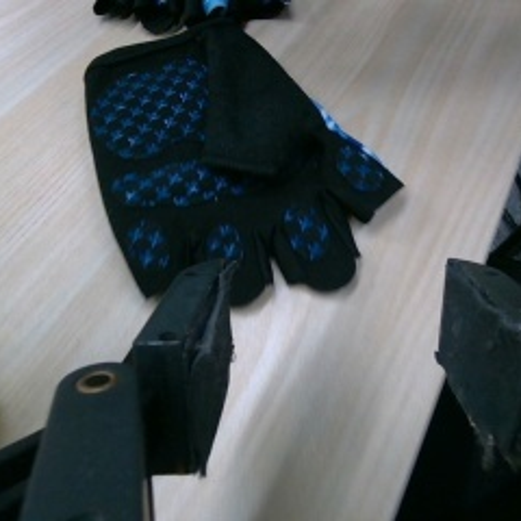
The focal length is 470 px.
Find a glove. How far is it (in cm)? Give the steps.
Position in the image: (237, 179)
Edges: (104, 205), (344, 133)
Size in the image = sqrt((344 - 104)^2 + (205 - 133)^2) = 251 px
True size ≈ 8.6 cm
Depth = focal length * true size / size in the image = 470 * 8.6 / 251 = 16.1 cm
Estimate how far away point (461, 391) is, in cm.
9.1
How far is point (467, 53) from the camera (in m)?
0.217
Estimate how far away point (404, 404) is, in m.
0.132
